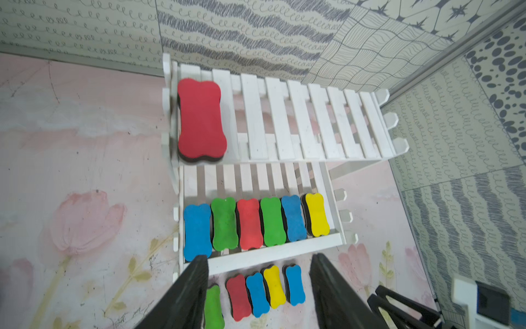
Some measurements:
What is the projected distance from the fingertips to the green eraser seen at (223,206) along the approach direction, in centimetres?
Approximately 16.1 cm
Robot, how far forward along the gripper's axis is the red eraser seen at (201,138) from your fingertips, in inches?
Approximately 3.1 in
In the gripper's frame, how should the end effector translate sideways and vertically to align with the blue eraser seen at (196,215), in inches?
Left 3.6 in; down 3.9 in
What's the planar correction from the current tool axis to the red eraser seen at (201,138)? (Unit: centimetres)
Left 4.7 cm; up 3.5 cm
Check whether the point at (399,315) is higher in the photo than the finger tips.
No
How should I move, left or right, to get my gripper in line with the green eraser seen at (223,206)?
Left
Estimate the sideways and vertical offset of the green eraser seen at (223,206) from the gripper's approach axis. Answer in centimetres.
Left 5.5 cm; down 9.9 cm
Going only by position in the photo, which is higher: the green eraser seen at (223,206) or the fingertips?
The green eraser seen at (223,206)
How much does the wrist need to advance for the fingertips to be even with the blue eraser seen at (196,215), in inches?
Approximately 5.6 in
